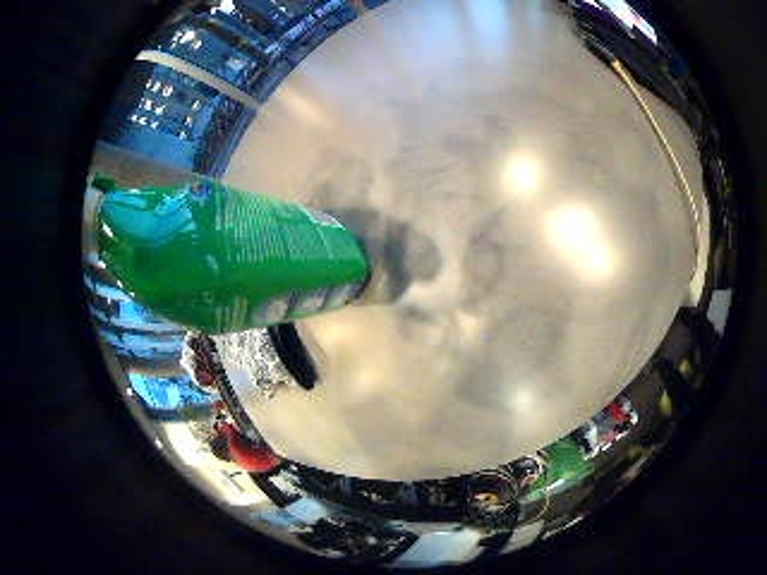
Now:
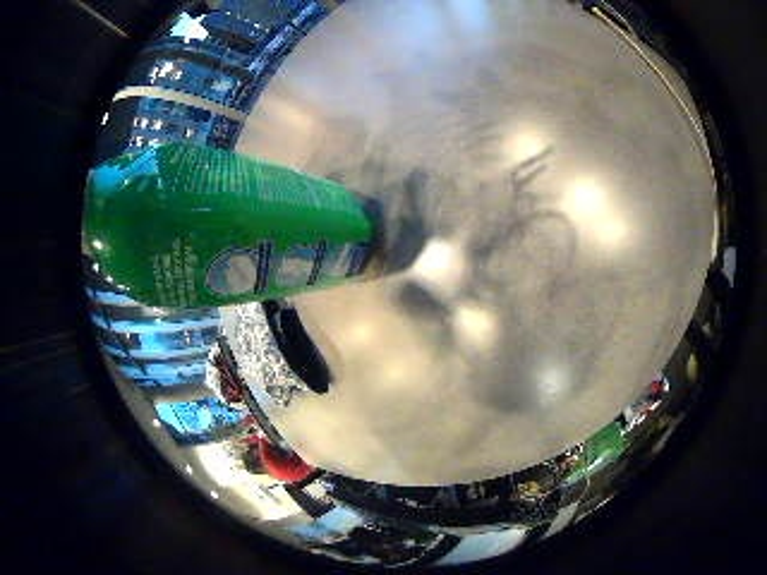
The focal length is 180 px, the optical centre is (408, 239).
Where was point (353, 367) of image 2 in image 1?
[339, 371]
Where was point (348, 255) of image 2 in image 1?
[349, 289]
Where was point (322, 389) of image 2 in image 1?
[308, 387]
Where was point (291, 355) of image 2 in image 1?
[285, 356]
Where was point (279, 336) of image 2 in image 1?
[276, 340]
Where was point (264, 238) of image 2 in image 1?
[297, 288]
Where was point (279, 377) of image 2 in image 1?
[271, 372]
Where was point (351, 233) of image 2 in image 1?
[352, 274]
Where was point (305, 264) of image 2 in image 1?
[319, 300]
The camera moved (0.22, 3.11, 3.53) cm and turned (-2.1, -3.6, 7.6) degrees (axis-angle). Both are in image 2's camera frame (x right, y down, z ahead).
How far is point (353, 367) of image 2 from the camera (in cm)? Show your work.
Match in image 1: (339, 371)
Lens distortion: too large to triangulate
Estimated depth ≈ 13.7 cm
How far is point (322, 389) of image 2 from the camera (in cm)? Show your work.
Match in image 1: (308, 387)
Lens distortion: too large to triangulate
Estimated depth ≈ 13.7 cm
